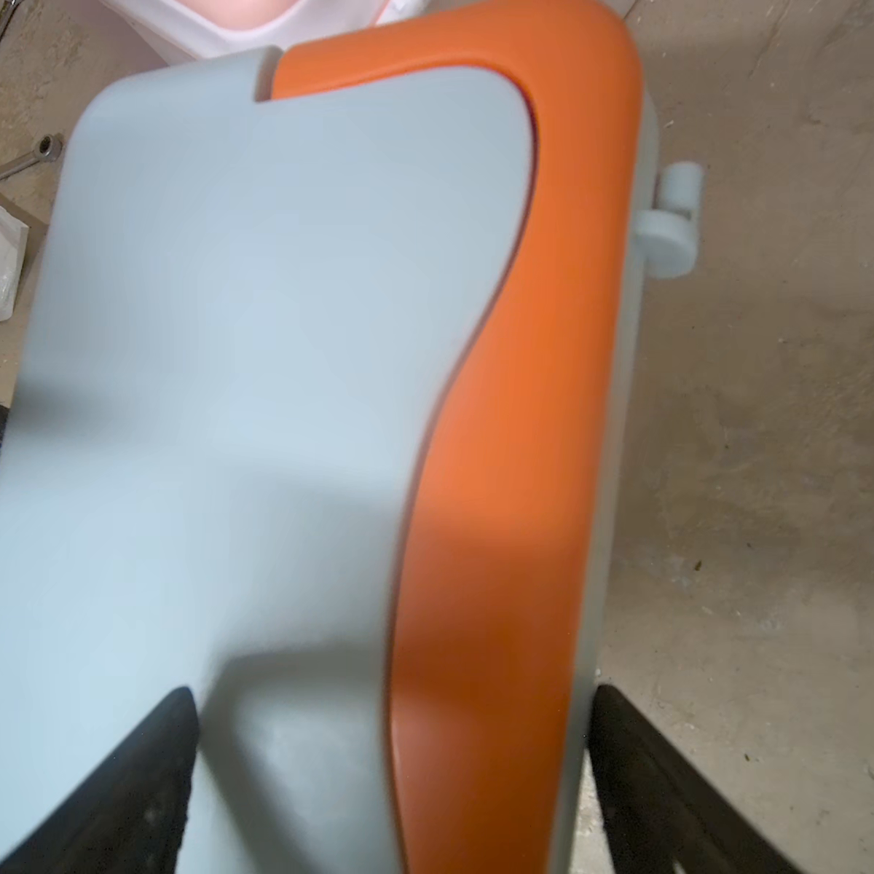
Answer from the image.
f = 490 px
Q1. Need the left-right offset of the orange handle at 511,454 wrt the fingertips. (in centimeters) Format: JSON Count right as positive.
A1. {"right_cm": 2}

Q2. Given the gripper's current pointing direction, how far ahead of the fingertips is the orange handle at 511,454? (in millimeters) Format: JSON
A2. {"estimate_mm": 8}

